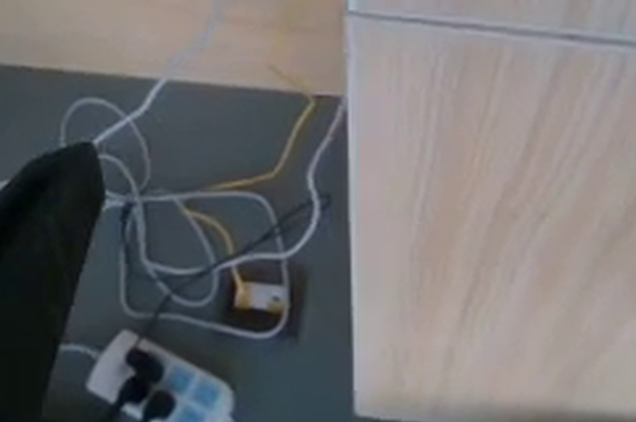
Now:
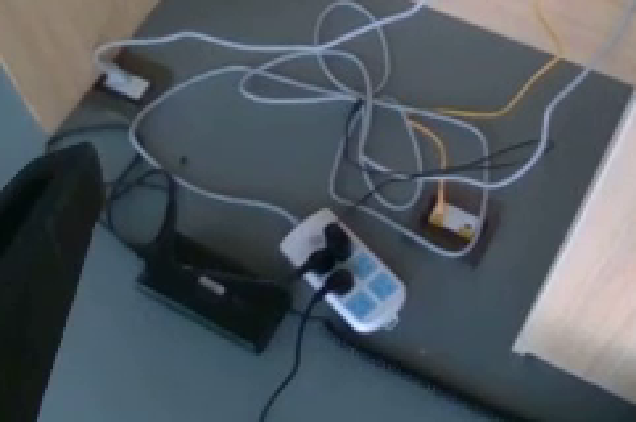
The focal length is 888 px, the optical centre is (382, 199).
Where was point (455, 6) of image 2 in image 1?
[197, 73]
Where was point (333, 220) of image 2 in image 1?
[135, 342]
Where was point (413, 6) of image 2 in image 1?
[155, 85]
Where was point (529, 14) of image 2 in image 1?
[274, 63]
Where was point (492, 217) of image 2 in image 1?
[296, 282]
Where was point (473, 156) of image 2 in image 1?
[261, 230]
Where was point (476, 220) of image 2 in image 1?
[282, 289]
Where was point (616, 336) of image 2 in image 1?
[440, 388]
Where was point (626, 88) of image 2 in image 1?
hidden
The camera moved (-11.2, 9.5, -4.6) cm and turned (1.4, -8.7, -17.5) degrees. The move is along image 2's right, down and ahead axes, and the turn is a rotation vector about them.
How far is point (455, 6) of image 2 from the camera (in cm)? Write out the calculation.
Same point in image 1: (197, 73)
Lens distortion: small
Without the rotation = (197, 73) rotated by (-1.4, 8.7, 17.5) degrees = (375, 68)
Parallax in x = 375 − 455 = -80 px
Pixels from centre = 375 − 382 = -7 px
Depth = (focal length × move right − pixels from centre × move ahead) ÷ parallax = (888 × (-11.2) − (-7) × (-4.6)) ÷ (-80) = (-9945.6 − 32.2) ÷ (-80) = -9977.8 ÷ (-80) = 124.7 cm
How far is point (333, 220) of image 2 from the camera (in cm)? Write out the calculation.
Same point in image 1: (135, 342)
Lens distortion: small
Without the rotation = (135, 342) rotated by (-1.4, 8.7, 17.5) degrees = (239, 300)
Parallax in x = 239 − 333 = -94 px
Pixels from centre = 239 − 382 = -143 px
Depth = (focal length × move right − pixels from centre × move ahead) ÷ parallax = (888 × (-11.2) − (-143) × (-4.6)) ÷ (-94) = (-9945.6 − 657.8) ÷ (-94) = -10603.4 ÷ (-94) = 112.8 cm
